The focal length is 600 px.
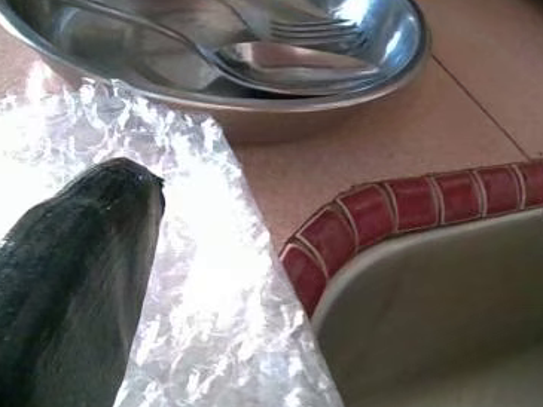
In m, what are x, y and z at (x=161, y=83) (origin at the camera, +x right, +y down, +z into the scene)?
(-0.041, -0.045, 0.225)

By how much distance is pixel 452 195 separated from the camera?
0.21 m

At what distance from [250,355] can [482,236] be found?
0.14 metres

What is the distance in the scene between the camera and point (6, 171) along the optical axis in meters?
0.15

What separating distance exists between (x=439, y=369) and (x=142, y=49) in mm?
201

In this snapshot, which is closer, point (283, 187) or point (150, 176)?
point (150, 176)

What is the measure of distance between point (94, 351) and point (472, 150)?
0.642 ft

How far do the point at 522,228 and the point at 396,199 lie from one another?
0.210 feet

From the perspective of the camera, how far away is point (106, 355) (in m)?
0.08

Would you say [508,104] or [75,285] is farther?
[508,104]

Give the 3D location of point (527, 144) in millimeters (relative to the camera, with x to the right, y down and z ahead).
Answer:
(110, -25, 244)

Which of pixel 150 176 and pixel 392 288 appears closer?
pixel 150 176

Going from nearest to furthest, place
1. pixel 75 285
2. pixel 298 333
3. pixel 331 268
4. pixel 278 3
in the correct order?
1. pixel 75 285
2. pixel 298 333
3. pixel 331 268
4. pixel 278 3

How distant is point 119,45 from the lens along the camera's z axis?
0.24 m

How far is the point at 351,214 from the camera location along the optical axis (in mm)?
198

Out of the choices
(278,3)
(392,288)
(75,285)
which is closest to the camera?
(75,285)

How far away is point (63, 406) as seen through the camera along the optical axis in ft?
0.22

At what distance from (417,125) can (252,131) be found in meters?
0.08

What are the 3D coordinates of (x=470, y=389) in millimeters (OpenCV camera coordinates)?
(103, 96, 304)

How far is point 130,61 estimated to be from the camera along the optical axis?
9.15 inches

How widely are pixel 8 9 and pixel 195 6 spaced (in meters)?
0.09

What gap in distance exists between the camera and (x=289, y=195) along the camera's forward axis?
7.84 inches

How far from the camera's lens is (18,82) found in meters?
0.22
